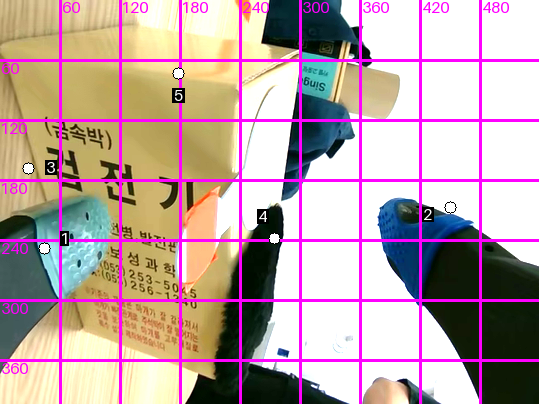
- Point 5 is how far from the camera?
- 11.6cm
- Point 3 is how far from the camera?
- 15.4cm
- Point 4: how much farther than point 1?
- 11.1cm
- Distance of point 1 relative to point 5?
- 7.1cm
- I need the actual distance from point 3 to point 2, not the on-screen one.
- 143.2cm
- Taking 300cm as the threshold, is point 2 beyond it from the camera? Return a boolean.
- False
